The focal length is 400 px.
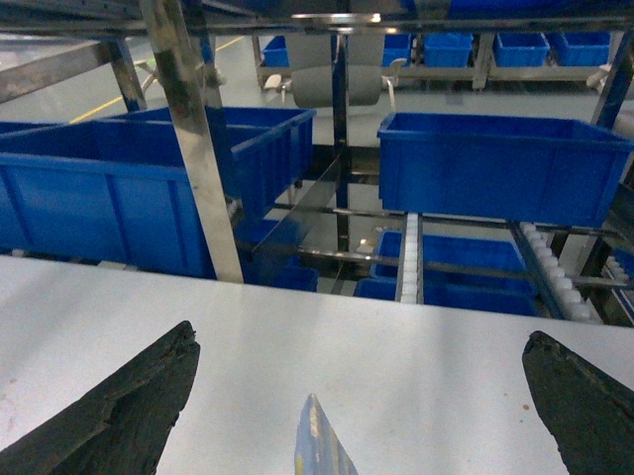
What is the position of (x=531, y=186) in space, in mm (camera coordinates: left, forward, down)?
(-403, 770, -113)

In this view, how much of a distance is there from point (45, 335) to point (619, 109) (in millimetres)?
1166

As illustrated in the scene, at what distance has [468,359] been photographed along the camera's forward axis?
0.402 m

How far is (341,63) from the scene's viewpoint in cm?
100.1

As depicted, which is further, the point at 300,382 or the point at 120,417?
the point at 300,382

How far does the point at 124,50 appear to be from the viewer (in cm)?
112.2

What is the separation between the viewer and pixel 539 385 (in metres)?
0.094

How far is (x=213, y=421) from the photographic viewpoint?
360 millimetres

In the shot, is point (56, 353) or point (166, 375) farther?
point (56, 353)

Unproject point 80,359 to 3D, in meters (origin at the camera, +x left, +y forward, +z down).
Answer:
(0.262, 0.424, 0.124)

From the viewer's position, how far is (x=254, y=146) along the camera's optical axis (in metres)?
0.684

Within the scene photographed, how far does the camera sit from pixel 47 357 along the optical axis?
0.429m

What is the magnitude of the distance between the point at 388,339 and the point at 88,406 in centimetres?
38.2

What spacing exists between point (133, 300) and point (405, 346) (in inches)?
13.13

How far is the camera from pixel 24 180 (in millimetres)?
589

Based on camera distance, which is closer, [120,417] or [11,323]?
[120,417]

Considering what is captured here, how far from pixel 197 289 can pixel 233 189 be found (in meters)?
0.143
